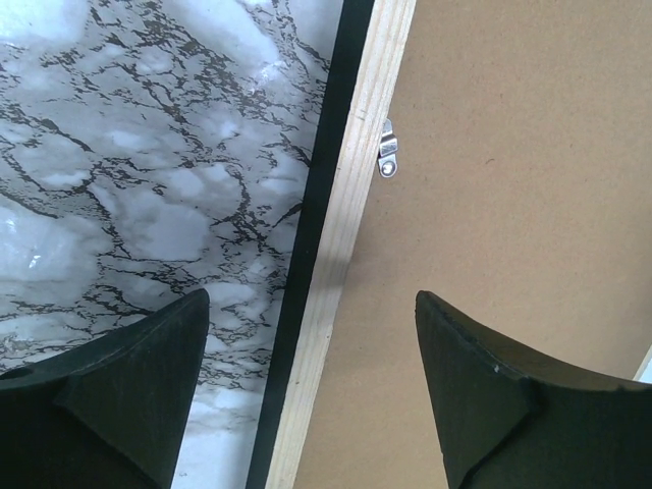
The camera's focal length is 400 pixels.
Is the wood rail at x=362, y=132 out past 0.064 meters from the camera? Return JSON.
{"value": true}
Which is farther out, the point at x=523, y=248 or the small metal clip at x=387, y=160? Return JSON.
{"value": "point at x=523, y=248"}
At what distance from the camera does the point at x=94, y=28 appear in m? Return JSON.
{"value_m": 0.107}
What distance is the point at x=20, y=178 from the camera at in m? Return JSON.
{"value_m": 0.113}
Give me the depth of the point at x=250, y=220. Measure in m. Return JSON.
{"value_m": 0.149}
Camera-to-point at x=535, y=276 range in m? Return JSON.
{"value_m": 0.222}
